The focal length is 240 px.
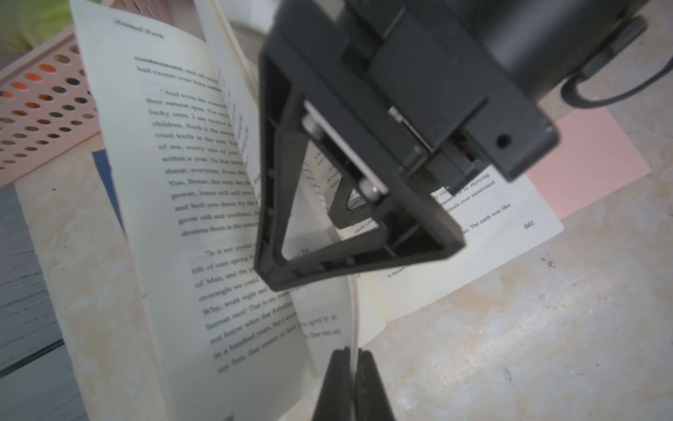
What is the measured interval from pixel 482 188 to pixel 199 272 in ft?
0.652

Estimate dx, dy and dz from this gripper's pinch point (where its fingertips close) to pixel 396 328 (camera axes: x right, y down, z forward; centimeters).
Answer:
(4.4, 3.3, 9.3)

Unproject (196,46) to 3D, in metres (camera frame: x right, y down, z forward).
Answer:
(-0.084, -0.092, 0.136)

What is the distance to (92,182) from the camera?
0.251 metres

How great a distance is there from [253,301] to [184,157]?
73mm

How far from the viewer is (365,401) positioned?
6.5 cm

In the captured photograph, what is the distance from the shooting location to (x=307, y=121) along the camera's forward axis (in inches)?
2.47

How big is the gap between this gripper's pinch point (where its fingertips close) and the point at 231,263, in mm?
61

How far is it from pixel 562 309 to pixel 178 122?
0.893 feet

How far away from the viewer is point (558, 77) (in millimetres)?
66

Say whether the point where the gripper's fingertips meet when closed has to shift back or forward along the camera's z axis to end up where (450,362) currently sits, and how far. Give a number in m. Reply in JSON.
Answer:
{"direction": "forward", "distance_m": 0.085}

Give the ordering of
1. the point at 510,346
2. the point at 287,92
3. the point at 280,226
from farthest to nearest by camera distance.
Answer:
the point at 510,346 > the point at 280,226 > the point at 287,92

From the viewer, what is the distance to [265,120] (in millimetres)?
62

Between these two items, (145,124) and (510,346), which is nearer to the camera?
(145,124)

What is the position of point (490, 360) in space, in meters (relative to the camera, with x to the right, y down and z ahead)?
(0.112, 0.101, 0.176)

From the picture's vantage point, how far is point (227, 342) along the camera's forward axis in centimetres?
9.8

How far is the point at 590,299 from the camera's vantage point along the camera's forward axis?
0.170 m

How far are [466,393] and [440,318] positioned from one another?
0.173 feet

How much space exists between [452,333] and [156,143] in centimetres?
21.9

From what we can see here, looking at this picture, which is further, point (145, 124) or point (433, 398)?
point (433, 398)

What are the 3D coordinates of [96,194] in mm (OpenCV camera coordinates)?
(-259, -22, 249)

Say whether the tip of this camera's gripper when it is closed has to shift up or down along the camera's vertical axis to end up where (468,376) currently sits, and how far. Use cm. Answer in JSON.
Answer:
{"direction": "down", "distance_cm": 6.2}

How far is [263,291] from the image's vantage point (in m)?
0.114

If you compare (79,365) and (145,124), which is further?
(79,365)

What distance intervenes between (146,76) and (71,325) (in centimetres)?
27.0

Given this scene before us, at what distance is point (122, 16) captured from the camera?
4.53 inches

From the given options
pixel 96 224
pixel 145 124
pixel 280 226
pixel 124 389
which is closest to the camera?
pixel 280 226
